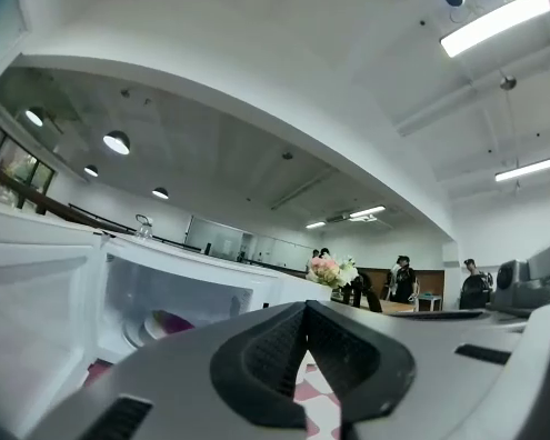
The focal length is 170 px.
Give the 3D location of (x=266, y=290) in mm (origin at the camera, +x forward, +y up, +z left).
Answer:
(337, -147, 21)

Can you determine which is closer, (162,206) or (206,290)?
(206,290)

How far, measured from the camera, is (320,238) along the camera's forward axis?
5.533 m

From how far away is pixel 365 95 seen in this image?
1836 millimetres

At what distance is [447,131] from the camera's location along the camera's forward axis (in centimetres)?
164.5

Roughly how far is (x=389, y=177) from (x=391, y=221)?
3196mm

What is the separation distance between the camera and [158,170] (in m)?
4.573

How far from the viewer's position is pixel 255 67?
1260 millimetres

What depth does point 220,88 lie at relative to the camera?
1122mm

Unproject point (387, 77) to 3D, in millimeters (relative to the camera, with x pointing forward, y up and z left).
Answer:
(1514, 1944, -1429)

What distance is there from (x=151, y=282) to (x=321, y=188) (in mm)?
3946

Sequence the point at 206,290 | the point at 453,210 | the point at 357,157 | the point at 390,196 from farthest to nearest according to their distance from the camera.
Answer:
the point at 453,210 > the point at 390,196 > the point at 357,157 > the point at 206,290

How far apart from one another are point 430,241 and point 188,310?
5114mm

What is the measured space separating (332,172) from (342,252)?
2864 millimetres

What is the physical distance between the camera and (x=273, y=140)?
291.1 cm

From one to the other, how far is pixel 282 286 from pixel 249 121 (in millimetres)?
1452

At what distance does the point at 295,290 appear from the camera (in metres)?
0.325

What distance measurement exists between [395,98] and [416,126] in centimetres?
56.1

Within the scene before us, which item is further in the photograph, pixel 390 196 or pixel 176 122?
pixel 176 122

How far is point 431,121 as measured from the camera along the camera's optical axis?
64.90 inches

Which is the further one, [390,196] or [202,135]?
[202,135]

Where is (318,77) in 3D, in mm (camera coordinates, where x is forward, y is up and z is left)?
(1538, 1659, -445)

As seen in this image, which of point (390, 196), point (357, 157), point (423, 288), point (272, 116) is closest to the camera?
point (272, 116)
